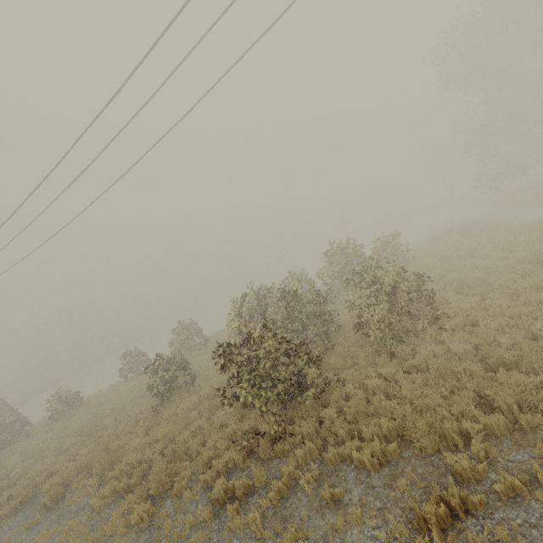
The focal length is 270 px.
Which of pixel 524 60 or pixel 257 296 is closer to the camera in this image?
pixel 257 296

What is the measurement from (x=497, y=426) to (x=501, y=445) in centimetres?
36

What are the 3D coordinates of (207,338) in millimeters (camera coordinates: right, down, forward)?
(-5091, 5293, 21578)

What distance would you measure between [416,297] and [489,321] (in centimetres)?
236

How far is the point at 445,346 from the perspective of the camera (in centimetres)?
759

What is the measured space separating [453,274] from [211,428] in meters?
12.1

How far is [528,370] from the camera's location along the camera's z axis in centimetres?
584

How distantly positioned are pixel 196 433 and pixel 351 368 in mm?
5838

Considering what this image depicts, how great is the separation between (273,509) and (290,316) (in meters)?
6.37

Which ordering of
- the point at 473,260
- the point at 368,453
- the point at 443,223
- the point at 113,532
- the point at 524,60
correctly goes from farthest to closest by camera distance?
the point at 443,223 → the point at 524,60 → the point at 473,260 → the point at 113,532 → the point at 368,453

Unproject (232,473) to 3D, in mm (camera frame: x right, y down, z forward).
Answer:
(-1009, 5152, 6941)

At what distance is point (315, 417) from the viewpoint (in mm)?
7312

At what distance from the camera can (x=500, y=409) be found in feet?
18.0

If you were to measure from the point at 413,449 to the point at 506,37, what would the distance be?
3075 cm

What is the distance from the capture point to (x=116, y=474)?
336 inches

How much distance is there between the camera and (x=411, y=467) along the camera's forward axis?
4984mm

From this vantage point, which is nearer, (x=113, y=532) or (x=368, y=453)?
(x=368, y=453)

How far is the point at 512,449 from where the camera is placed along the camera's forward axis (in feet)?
14.9

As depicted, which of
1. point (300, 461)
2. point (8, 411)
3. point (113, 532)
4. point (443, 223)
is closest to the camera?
point (300, 461)

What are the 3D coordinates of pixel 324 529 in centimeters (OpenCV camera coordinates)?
(90, 439, 462)

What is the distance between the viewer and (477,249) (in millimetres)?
13758

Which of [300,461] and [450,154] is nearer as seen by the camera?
[300,461]

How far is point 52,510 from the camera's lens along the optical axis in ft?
29.5
